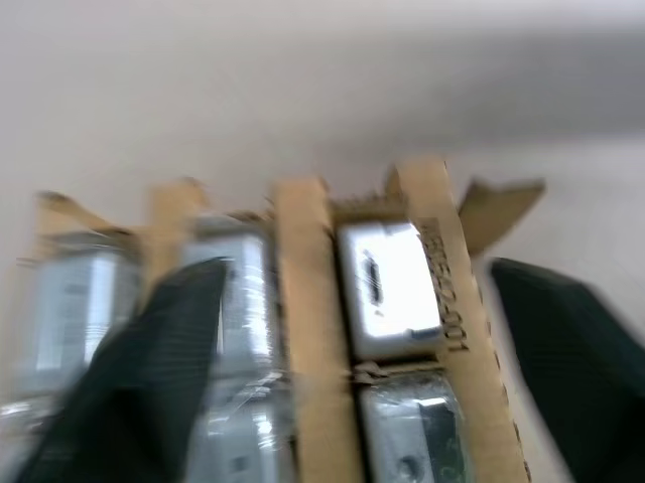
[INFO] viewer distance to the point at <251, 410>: 0.11 meters
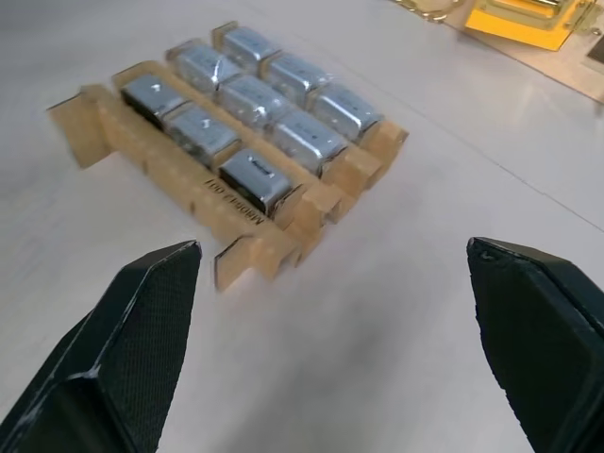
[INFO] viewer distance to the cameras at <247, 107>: 0.25 meters
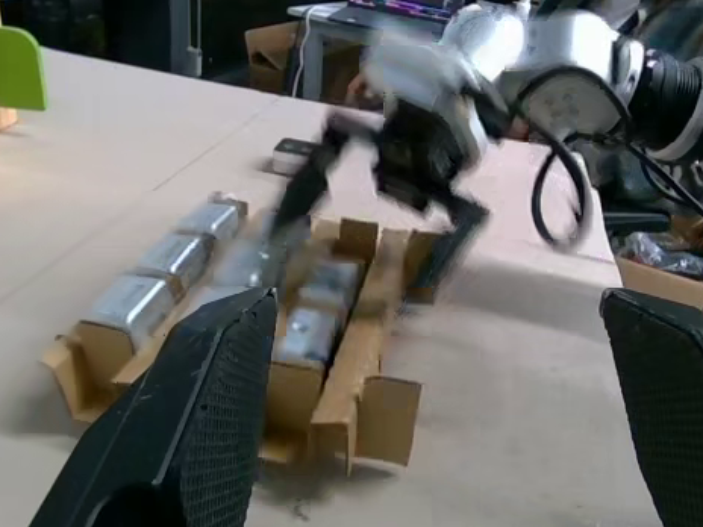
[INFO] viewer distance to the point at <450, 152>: 0.32 meters
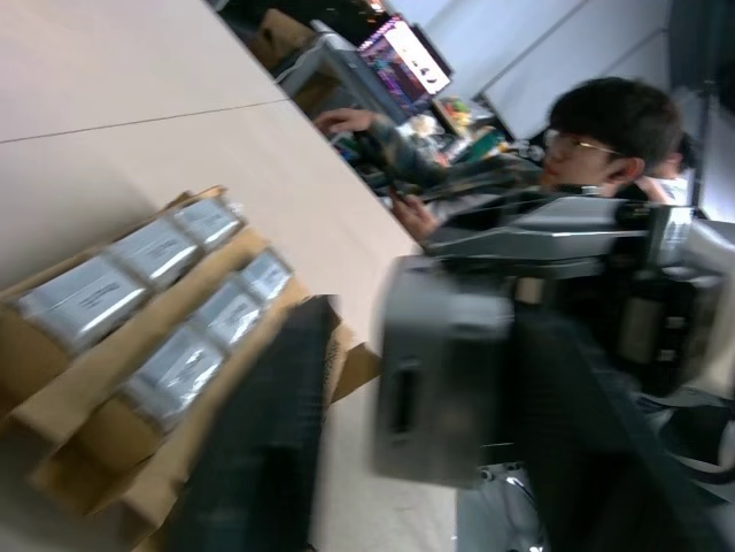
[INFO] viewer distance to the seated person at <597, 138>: 0.87 meters
